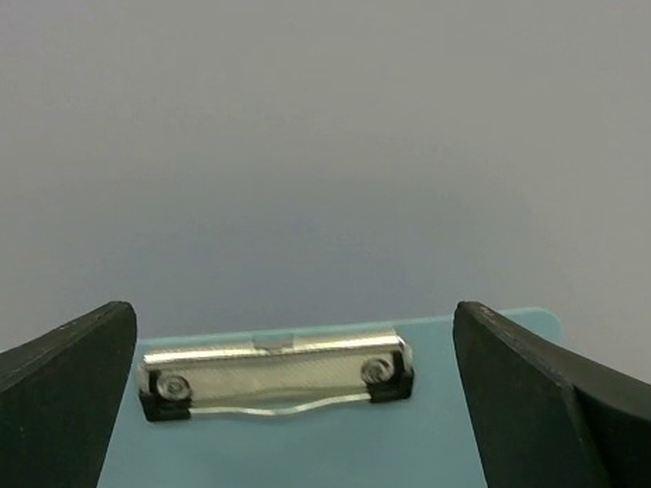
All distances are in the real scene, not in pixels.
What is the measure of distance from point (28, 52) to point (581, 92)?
211 millimetres

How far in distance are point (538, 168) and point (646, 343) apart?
11.5 centimetres

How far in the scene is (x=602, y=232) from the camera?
23.9 centimetres

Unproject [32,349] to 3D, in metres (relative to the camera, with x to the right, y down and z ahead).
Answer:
(-0.058, 0.021, 0.105)

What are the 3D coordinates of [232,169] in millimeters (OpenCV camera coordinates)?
(-38, -30, 223)

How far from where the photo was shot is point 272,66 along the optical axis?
8.09 inches

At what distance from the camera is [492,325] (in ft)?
0.399

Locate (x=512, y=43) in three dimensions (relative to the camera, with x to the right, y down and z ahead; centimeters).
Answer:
(7.0, -7.5, 20.5)

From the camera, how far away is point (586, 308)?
25.8 centimetres

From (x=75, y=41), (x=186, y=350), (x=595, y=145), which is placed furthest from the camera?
(x=595, y=145)

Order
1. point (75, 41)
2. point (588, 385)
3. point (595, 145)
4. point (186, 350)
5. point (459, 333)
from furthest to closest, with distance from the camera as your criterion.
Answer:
1. point (595, 145)
2. point (75, 41)
3. point (186, 350)
4. point (459, 333)
5. point (588, 385)

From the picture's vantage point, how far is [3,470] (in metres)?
0.086

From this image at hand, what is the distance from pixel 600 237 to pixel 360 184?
0.359 feet

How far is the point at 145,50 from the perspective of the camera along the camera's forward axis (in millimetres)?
202

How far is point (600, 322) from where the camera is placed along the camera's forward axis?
0.263 meters

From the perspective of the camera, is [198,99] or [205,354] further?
[198,99]

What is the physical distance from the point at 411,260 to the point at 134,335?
0.132 m

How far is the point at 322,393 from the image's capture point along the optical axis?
188mm

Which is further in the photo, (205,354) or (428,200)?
(428,200)

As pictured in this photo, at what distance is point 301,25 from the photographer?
20.0 cm

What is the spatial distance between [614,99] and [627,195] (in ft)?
0.141

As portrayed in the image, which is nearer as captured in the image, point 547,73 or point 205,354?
point 205,354

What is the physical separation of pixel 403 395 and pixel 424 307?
7.2 centimetres
